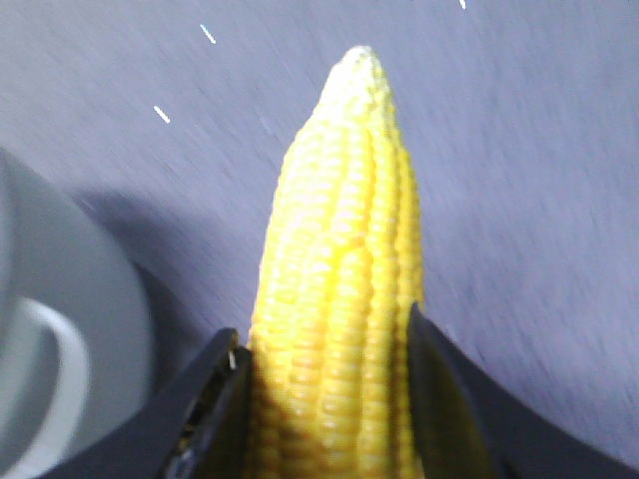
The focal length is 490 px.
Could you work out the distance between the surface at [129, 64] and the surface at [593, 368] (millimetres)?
Somewhere around 440 mm.

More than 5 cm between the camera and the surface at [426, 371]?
Yes

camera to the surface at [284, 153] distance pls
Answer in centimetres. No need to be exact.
37 cm.

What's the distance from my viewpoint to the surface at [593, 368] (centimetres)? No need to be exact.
26 cm or so.

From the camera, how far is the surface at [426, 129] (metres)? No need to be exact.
About 0.36 m.

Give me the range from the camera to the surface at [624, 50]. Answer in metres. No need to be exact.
Roughly 0.36 m from the viewpoint.

